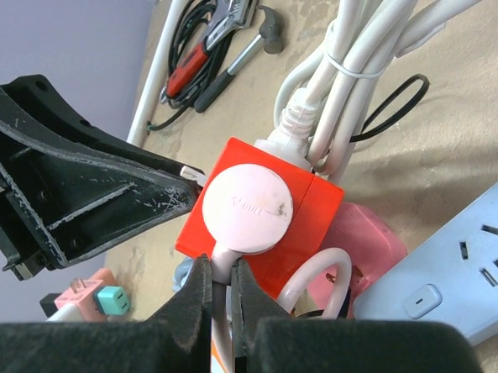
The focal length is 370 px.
the blue plug at 110,297 measured width ... 52 millimeters
the blue plug at 110,297 distance from lens ... 549 millimeters
